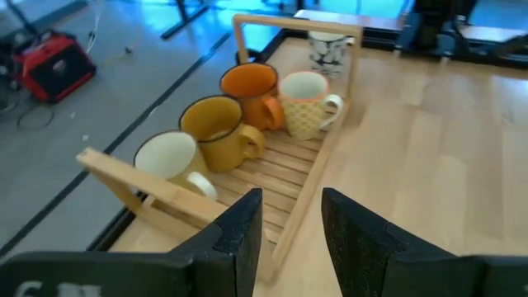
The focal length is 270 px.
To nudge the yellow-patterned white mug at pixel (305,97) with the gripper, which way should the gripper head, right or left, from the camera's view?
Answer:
Right.
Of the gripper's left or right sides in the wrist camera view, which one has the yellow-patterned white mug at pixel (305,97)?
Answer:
Right.
